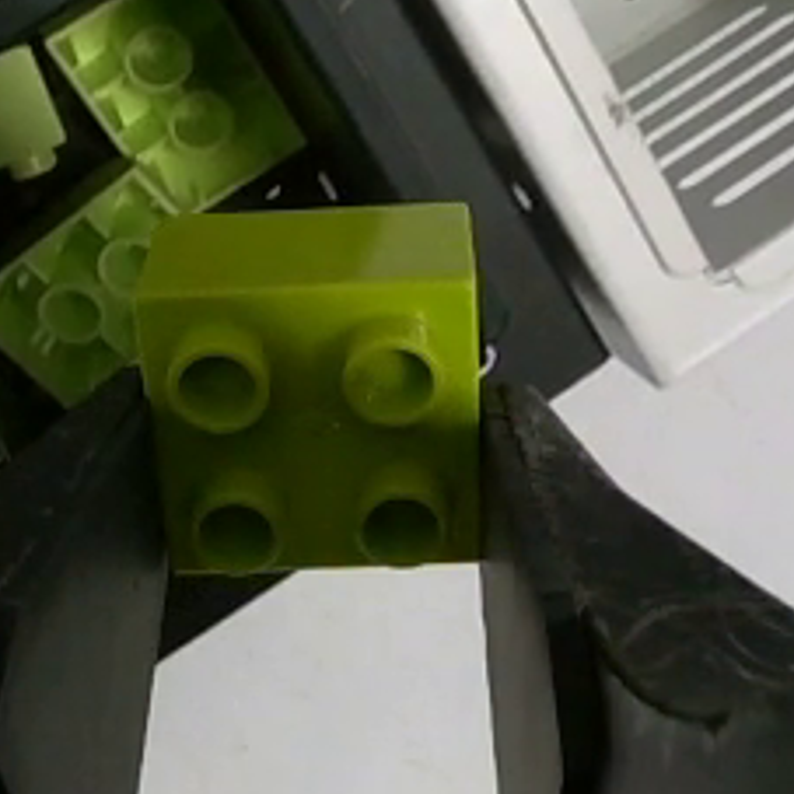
> To grasp the lime-and-green lego at x=306, y=337, what opening width is needed? Reply in plain English.
A gripper closing on the lime-and-green lego at x=306, y=337 needs an opening of about 3.0 centimetres.
> What's the distance to the lime-and-green lego at x=306, y=337 from the camera position? Reply in plain English.
The distance between the camera and the lime-and-green lego at x=306, y=337 comes out to 12.5 centimetres.
